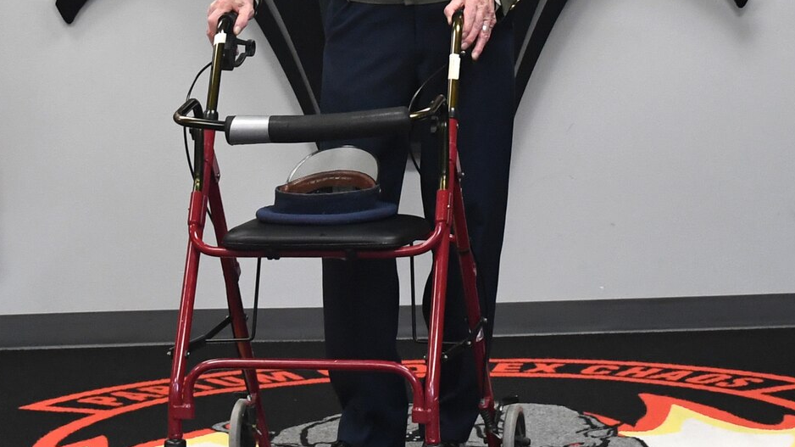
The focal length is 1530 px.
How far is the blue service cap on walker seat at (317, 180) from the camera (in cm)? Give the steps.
Edge pixels: (260, 220), (393, 203)
Physical size: about 20.9 cm
Size in the image = sqrt((393 - 260)^2 + (220 - 203)^2) = 134 px
Distance = focal length * physical size / size in the image = 1530 * 20.9 / 134 = 238.6 cm
